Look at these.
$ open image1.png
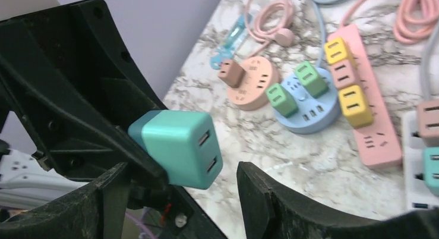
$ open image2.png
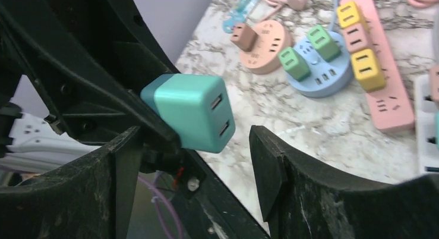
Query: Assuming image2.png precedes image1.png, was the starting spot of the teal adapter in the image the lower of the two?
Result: No.
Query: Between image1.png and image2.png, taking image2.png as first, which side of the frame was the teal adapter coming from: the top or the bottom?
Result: The top.
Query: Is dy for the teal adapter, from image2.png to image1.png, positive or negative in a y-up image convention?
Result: Negative.
